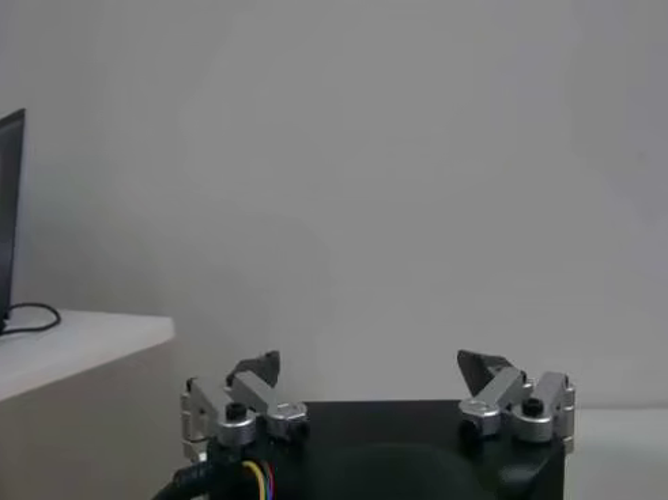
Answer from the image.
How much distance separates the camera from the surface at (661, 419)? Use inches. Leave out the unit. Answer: 20.8
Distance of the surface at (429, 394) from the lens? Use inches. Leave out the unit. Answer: 25.3
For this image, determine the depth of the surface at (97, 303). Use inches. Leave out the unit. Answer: 29.4
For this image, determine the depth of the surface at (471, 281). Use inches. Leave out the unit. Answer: 23.9
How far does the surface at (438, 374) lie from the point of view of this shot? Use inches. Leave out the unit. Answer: 25.0
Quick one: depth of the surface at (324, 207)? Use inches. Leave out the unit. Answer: 25.1
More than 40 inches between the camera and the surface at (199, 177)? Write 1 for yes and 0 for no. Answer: 0
